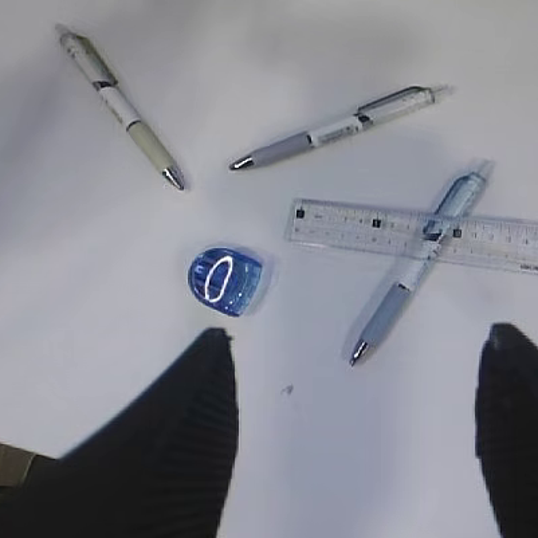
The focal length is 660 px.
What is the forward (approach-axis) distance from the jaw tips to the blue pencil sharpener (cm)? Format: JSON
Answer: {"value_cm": 24.3}
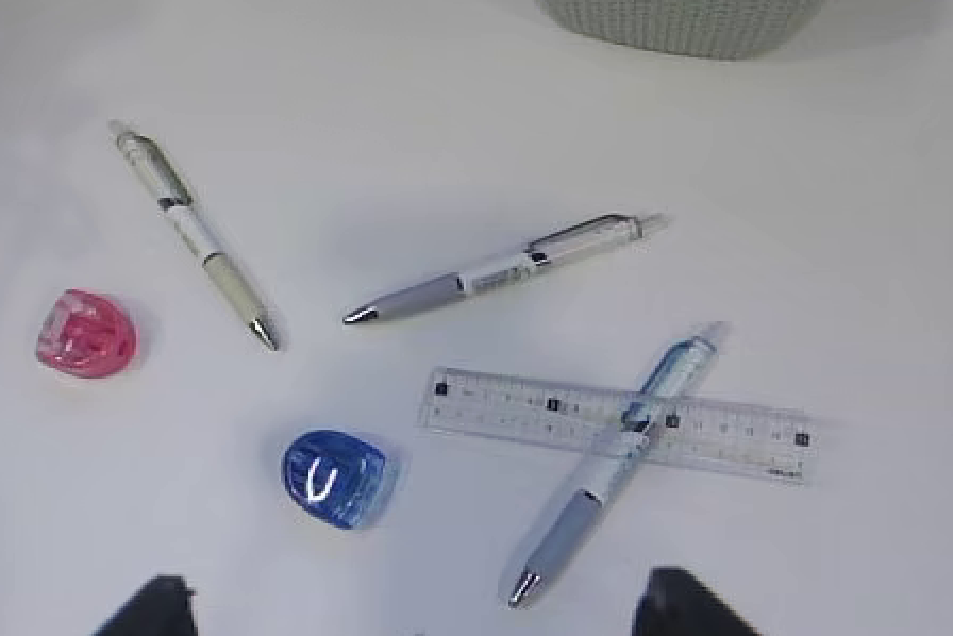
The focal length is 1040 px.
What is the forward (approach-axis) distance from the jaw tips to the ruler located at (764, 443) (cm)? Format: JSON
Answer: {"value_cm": 27.5}
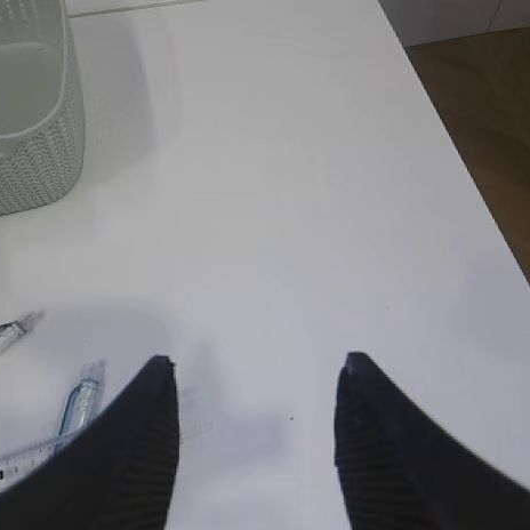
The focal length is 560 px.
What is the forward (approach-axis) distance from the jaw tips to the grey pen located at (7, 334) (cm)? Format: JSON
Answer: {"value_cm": 21.0}
